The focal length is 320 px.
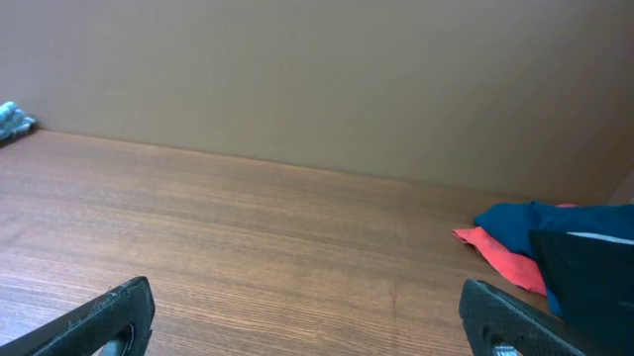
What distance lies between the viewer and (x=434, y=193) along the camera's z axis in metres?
0.573

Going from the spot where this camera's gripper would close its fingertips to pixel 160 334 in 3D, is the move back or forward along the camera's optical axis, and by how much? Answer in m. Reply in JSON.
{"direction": "forward", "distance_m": 0.181}

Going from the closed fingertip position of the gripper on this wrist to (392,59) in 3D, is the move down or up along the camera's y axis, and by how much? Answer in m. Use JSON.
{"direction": "up", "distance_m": 0.221}

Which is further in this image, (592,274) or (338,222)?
(338,222)

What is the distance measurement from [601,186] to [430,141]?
1.013 feet

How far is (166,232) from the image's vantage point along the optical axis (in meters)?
0.400

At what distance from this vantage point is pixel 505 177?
1.875ft

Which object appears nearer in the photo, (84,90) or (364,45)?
(364,45)

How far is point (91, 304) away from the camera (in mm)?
72

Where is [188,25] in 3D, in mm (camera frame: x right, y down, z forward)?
(-207, -250, 526)

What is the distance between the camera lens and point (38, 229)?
15.04 inches

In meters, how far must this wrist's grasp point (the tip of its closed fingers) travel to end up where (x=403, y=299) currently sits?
0.280

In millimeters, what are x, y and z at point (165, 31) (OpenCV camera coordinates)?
(-249, -245, 535)

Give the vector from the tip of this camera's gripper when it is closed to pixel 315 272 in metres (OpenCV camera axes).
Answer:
(0.002, 0.074, 0.269)

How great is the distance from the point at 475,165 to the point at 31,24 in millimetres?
822

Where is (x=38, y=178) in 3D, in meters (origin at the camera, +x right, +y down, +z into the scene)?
(-0.422, 0.003, 0.486)

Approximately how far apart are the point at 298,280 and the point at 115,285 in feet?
0.605

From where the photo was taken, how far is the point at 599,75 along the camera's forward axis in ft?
1.576

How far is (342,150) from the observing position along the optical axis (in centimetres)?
59.0

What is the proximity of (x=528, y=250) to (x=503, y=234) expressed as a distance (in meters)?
0.037

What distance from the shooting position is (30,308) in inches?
11.27

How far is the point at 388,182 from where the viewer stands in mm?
596

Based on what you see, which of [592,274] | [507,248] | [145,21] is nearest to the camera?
[592,274]

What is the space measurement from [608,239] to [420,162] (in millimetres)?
275

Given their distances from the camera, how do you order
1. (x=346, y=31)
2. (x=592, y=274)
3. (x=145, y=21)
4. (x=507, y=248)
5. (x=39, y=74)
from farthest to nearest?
(x=39, y=74) → (x=145, y=21) → (x=346, y=31) → (x=507, y=248) → (x=592, y=274)

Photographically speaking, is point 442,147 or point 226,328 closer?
point 226,328

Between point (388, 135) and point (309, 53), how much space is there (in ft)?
0.637
